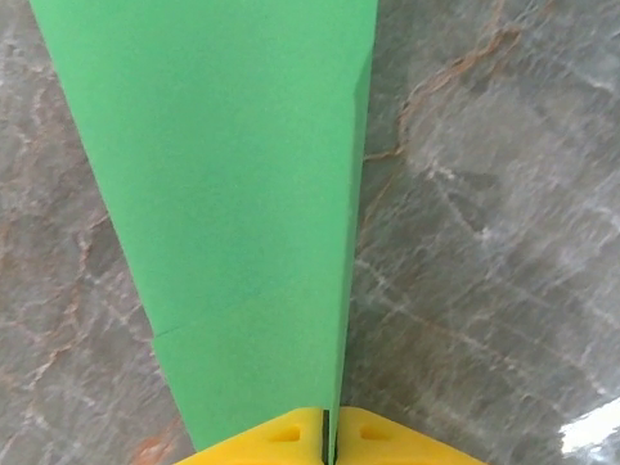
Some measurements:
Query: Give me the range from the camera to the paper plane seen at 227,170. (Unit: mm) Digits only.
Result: 107
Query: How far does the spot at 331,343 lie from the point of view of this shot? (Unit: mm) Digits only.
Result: 103
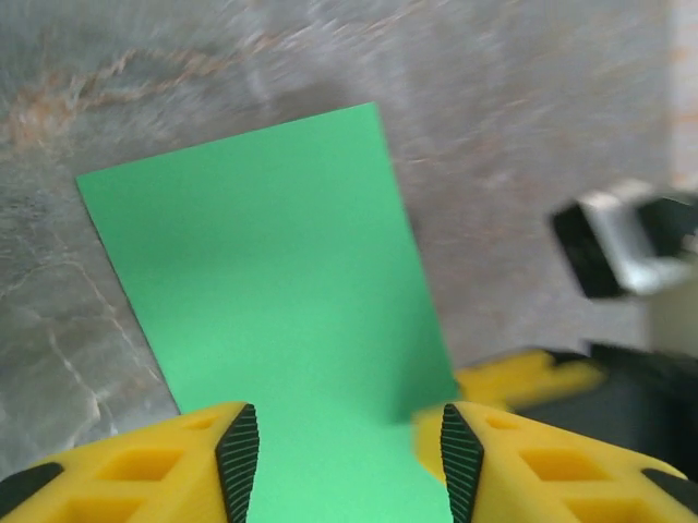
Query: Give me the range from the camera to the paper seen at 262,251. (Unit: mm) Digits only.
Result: 140
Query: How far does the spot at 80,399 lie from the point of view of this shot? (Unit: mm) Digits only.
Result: 111
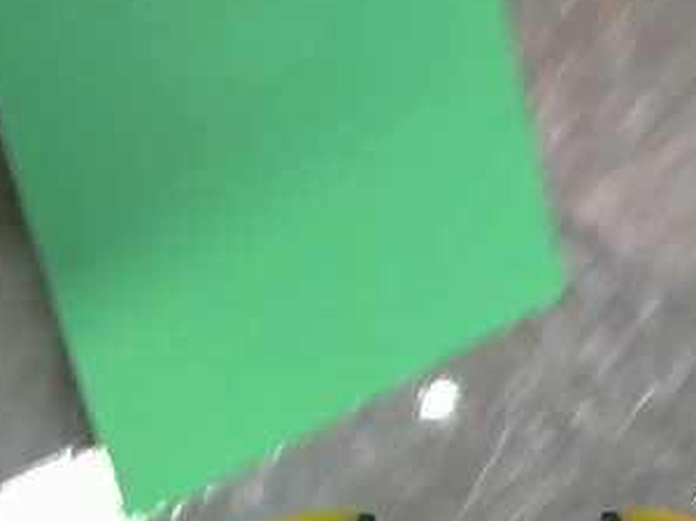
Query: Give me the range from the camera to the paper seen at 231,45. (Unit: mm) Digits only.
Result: 147
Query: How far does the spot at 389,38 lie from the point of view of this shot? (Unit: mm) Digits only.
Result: 161
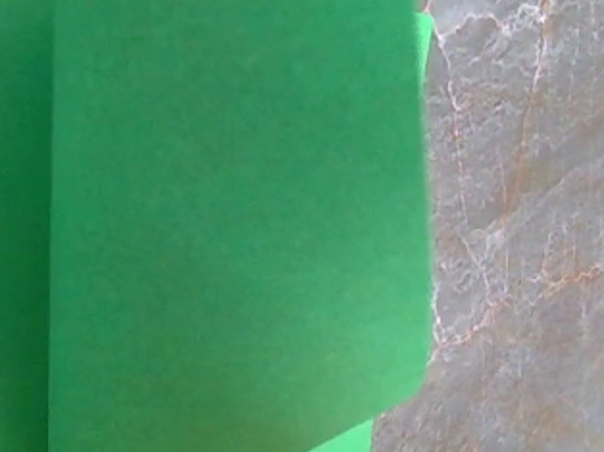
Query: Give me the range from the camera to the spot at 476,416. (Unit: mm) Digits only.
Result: 141
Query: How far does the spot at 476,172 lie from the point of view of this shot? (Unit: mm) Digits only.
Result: 124
